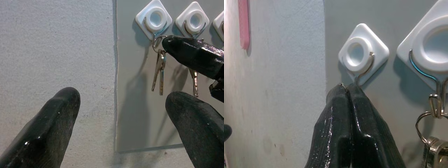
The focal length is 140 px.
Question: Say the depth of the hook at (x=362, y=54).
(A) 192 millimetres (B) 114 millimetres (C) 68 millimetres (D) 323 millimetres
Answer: (B)

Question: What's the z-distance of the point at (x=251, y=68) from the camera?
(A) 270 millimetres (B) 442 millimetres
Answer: (B)

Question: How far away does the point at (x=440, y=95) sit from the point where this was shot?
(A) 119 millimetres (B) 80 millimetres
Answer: (B)

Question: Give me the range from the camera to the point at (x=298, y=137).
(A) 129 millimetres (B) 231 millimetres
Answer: (B)

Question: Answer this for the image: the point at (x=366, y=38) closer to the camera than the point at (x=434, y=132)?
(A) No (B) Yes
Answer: (A)

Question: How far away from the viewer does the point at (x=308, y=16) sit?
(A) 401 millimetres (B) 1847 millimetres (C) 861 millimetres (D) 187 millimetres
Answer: (D)

